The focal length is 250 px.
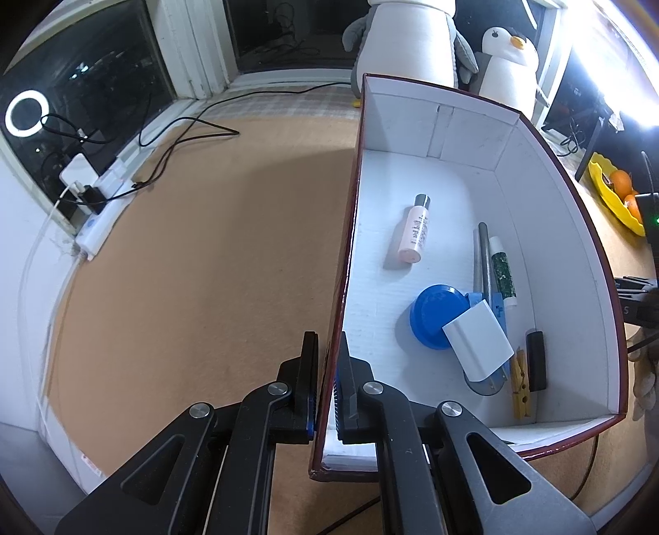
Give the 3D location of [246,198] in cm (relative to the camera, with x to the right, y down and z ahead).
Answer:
(-8.4, -8.1, 25.5)

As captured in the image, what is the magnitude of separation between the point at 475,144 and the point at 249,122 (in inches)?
13.03

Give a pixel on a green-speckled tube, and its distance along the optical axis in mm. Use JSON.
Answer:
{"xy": [503, 270], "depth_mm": 186}

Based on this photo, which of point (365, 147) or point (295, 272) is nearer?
point (295, 272)

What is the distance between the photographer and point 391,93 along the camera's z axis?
0.211 m

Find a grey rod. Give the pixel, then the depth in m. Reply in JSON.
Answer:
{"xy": [485, 257], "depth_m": 0.201}

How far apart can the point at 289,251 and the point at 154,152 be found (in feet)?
1.154

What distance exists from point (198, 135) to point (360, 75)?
0.921 ft

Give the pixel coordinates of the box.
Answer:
(552, 156)

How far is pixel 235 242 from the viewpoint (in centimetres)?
22.8

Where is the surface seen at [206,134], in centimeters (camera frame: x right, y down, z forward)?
(-19.5, -22.9, 33.6)

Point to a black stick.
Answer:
(536, 362)

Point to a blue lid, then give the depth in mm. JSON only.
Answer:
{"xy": [436, 315], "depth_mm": 169}

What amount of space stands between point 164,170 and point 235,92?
0.272 m

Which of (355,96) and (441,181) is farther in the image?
(355,96)

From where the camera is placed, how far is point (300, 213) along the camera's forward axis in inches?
9.44

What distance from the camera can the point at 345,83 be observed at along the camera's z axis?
1.310ft

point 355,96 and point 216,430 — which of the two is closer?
point 216,430

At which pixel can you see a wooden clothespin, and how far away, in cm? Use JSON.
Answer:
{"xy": [519, 389], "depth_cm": 14.1}

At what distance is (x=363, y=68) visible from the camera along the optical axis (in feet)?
0.972

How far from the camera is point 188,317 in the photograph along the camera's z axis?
0.641 ft

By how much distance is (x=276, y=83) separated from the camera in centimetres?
42.1

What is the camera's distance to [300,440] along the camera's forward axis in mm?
67
